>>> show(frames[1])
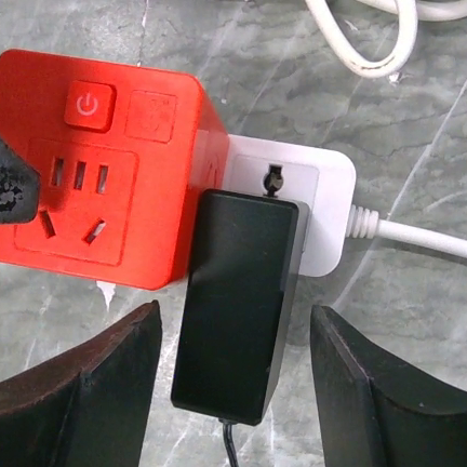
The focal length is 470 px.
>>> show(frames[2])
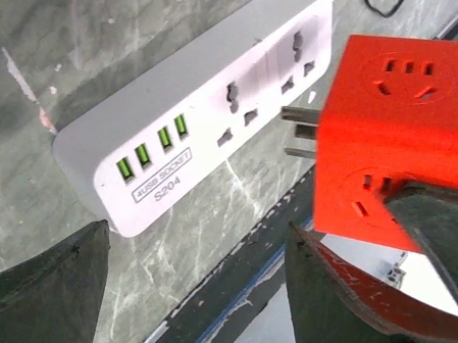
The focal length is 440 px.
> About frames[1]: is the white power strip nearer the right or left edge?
right
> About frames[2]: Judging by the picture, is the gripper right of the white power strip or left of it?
right
